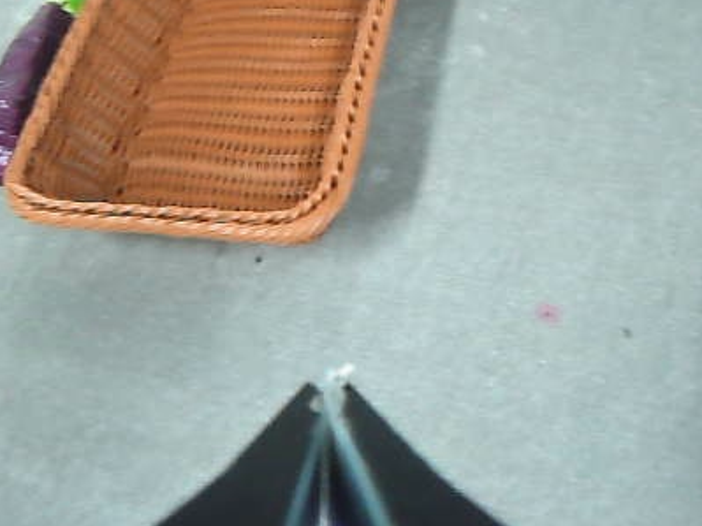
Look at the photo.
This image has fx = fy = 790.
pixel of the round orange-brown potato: Not in this picture
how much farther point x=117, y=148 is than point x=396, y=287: 68 mm
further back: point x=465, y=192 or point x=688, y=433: Point x=465, y=192
